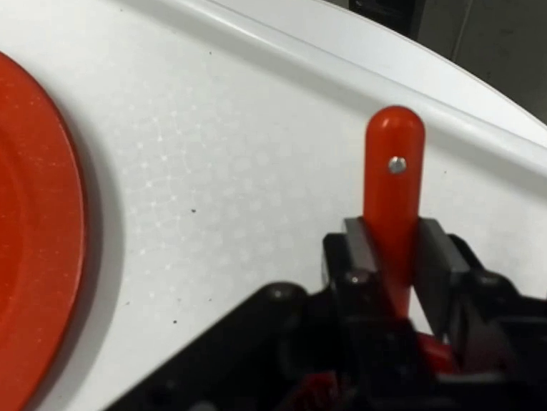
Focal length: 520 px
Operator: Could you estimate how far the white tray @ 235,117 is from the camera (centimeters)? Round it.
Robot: 30
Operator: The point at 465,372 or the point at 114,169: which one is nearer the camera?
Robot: point at 465,372
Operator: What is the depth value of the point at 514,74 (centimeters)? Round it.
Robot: 107
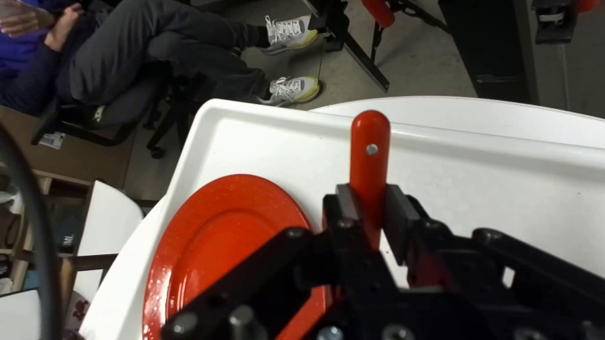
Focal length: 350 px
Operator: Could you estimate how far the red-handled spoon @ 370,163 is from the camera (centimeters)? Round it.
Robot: 15
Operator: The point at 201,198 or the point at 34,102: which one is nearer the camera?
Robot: point at 201,198
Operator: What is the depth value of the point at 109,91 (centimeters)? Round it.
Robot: 115
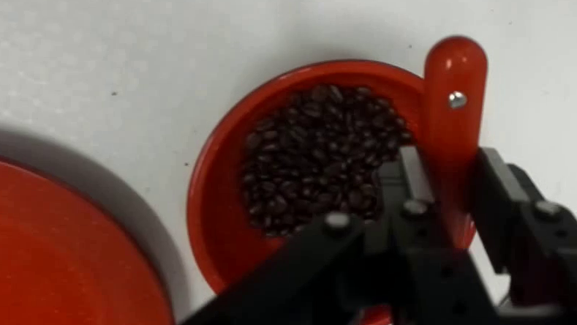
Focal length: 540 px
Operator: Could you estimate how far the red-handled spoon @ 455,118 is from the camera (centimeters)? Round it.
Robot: 15
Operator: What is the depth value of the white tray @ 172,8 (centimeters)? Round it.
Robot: 30
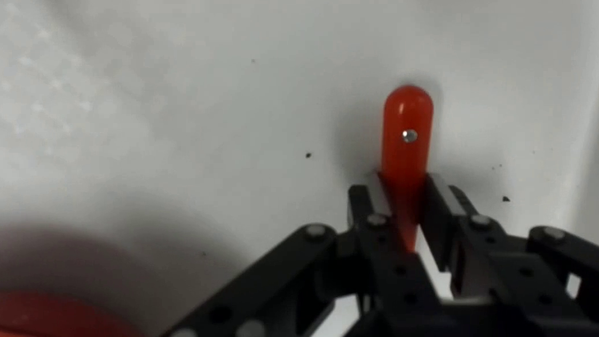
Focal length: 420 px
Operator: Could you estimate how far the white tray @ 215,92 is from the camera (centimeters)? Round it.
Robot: 16
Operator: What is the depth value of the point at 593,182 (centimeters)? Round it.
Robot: 17
